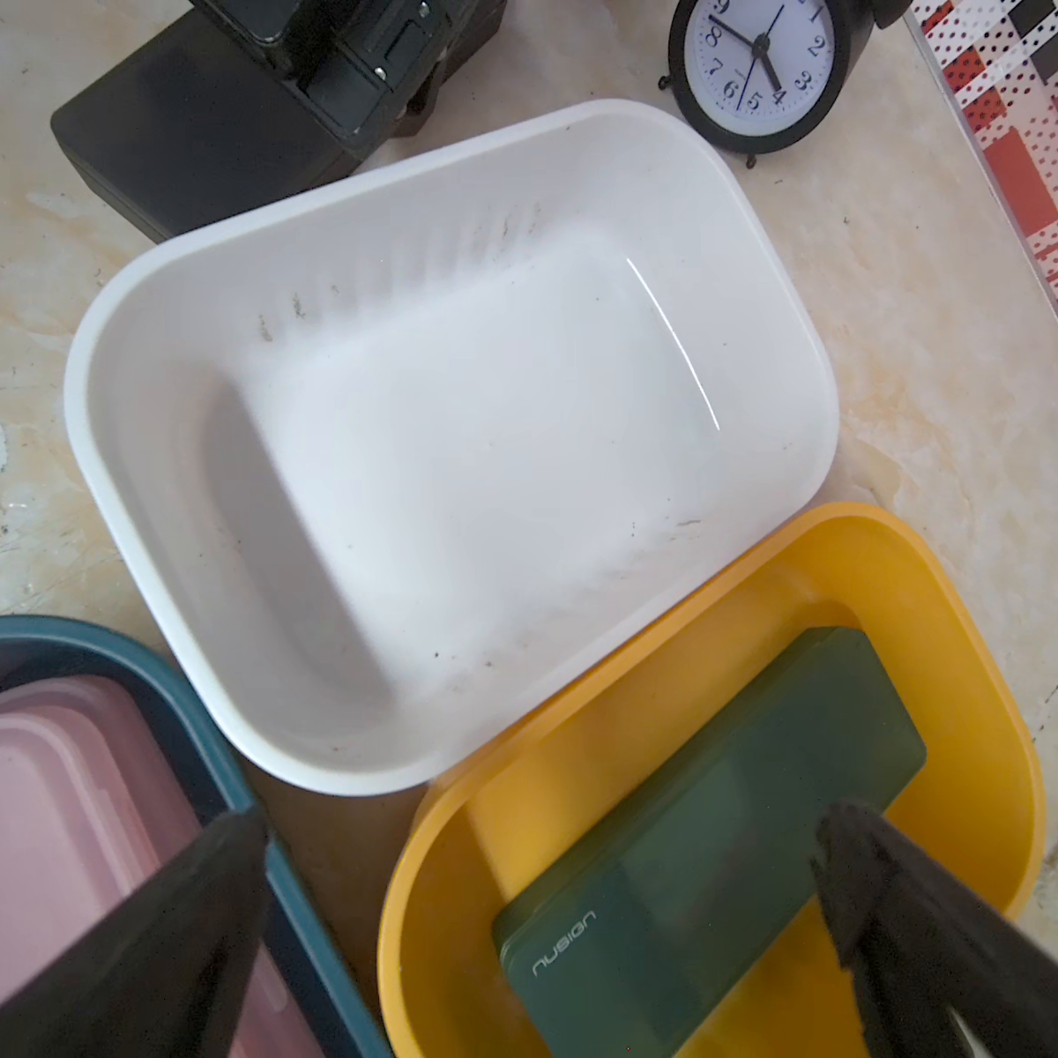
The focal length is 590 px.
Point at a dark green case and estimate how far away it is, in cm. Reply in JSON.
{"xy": [710, 844], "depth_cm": 23.2}
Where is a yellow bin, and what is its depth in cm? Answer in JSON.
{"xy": [599, 733], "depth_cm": 25.0}
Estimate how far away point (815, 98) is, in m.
0.281
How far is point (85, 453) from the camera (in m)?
0.154
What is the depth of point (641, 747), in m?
0.255
